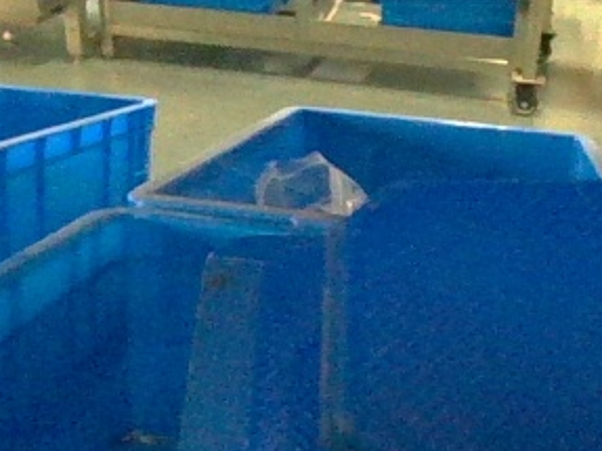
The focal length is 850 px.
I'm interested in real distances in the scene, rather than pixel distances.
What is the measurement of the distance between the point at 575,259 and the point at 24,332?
40.3 centimetres

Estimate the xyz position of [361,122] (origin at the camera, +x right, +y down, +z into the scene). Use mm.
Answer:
(70, -115, 960)

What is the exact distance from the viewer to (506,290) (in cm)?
6.4

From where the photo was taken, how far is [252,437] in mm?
64

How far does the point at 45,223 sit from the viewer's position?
0.799 metres

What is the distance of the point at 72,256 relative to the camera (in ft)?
1.564

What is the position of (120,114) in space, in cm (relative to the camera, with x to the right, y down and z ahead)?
(-19.2, -11.9, 94.1)

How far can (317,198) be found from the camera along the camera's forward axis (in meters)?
0.757

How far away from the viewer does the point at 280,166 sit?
0.831 m

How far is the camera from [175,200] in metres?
0.554

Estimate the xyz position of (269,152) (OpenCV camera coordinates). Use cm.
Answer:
(-3.0, -7.3, 85.9)

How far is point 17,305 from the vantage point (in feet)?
1.392

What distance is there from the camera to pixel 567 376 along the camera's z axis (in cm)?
5.9

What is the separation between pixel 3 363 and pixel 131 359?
0.143 meters
